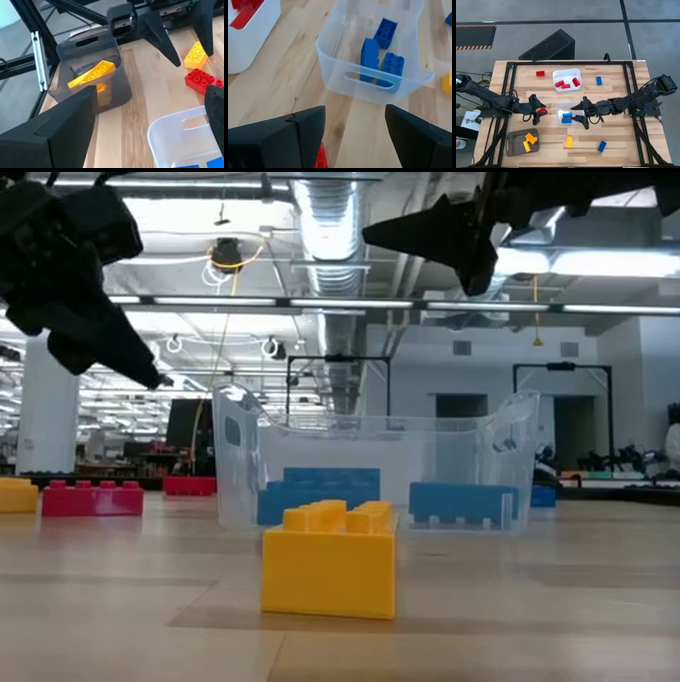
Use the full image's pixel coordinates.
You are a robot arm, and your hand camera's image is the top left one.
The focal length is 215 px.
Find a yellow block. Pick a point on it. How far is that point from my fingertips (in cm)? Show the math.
Where the fingertips would meet: at (151, 94), depth ≈ 10.9 cm
Yellow block: at (196, 56), depth ≈ 41.4 cm
Forward = object depth − fingertip depth = 41.4 − 10.9 = 30.5 cm
Right of the fingertips ≈ 11.6 cm
Down from the fingertips ≈ -2.3 cm
Straight-line distance = √(forward² + right² + down²) = √(30.5² + 11.6² + (-2.3)²) = 32.7 cm
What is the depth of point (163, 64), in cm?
45.5
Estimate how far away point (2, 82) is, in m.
2.33
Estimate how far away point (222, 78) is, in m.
0.38
